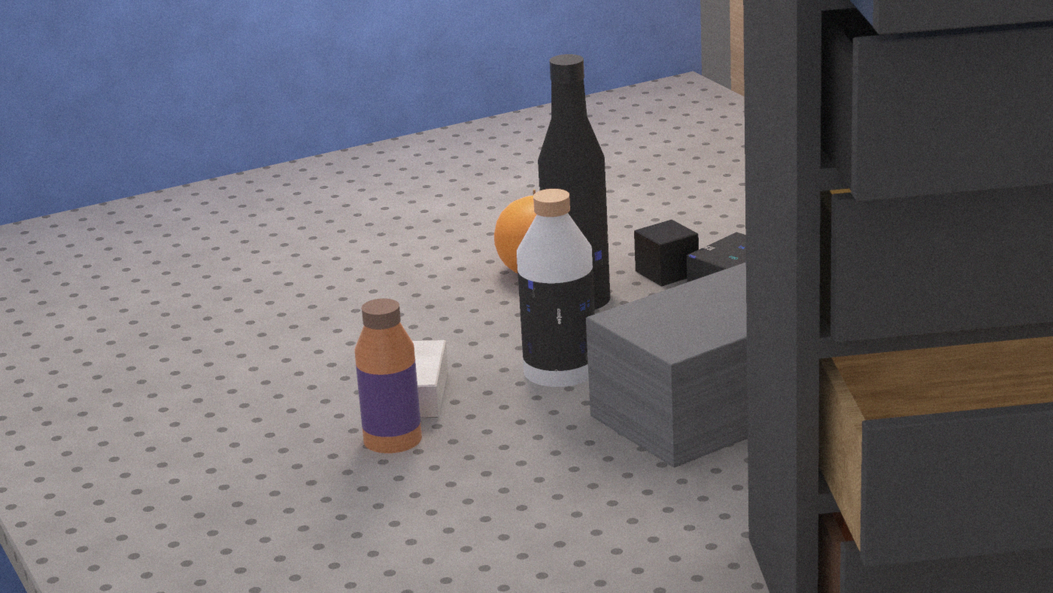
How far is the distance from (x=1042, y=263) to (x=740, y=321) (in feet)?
1.345

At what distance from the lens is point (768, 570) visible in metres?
1.433

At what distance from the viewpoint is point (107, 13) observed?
6.925 feet

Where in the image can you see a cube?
[664, 251]

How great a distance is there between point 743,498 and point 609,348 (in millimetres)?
168

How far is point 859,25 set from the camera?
1290 millimetres

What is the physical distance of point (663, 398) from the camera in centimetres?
158.6

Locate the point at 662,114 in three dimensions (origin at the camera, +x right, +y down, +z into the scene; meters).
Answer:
(0.154, -0.208, 2.338)

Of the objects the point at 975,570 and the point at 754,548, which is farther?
the point at 754,548

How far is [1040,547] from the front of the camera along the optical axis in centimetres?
123.4

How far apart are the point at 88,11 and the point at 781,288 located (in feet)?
3.443

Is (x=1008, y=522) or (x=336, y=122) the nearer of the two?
(x=1008, y=522)

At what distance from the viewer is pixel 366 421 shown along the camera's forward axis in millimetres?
1645

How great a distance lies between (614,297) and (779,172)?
63.8cm

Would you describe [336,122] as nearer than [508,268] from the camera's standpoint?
No

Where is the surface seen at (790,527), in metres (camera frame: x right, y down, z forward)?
(0.172, 0.151, 1.338)

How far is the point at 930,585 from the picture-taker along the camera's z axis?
1.294 m

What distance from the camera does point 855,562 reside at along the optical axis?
4.204 feet
